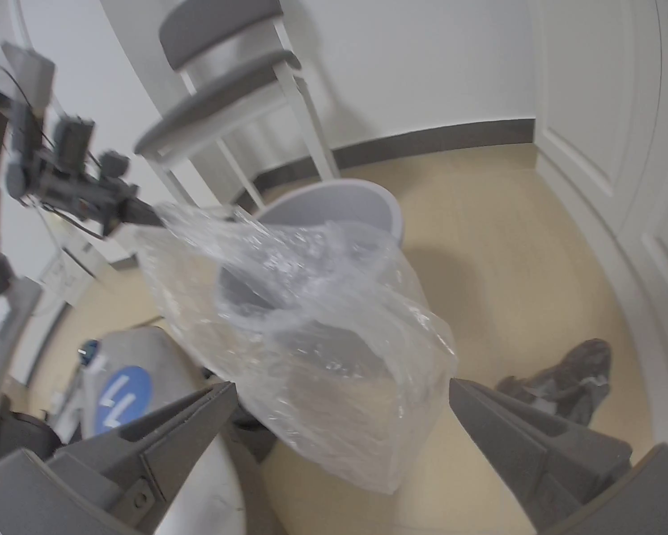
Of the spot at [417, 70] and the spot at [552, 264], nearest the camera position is the spot at [552, 264].
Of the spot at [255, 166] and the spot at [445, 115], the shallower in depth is the spot at [445, 115].
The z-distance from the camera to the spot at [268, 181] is 103 cm.
